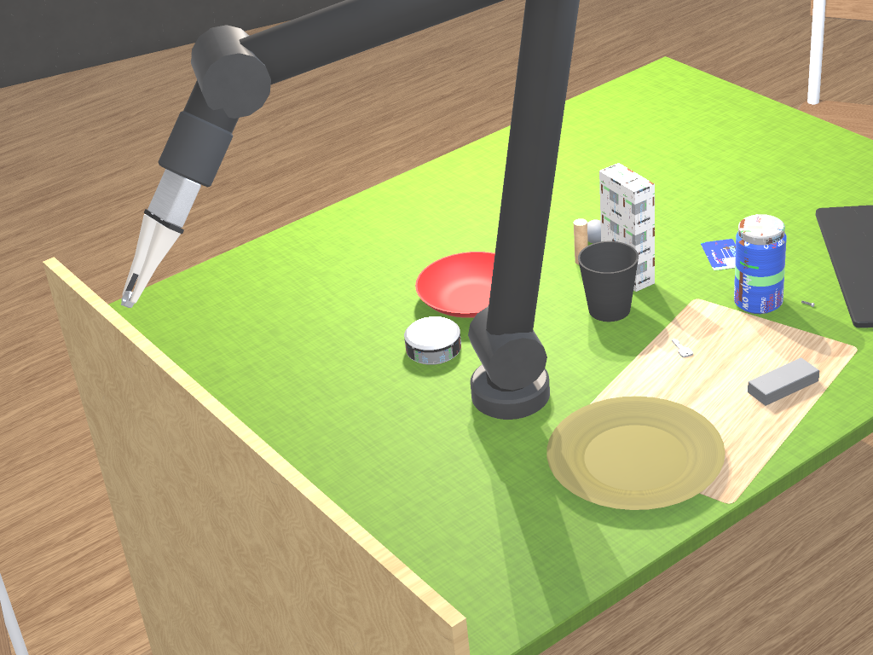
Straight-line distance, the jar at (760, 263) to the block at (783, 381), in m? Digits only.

0.21

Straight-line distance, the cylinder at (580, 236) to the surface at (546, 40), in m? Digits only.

0.61

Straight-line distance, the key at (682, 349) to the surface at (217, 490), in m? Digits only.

0.71

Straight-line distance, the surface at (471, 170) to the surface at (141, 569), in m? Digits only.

0.93

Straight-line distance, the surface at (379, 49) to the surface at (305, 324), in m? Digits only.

2.99

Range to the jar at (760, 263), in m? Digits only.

2.23

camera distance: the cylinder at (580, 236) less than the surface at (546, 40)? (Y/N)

N.

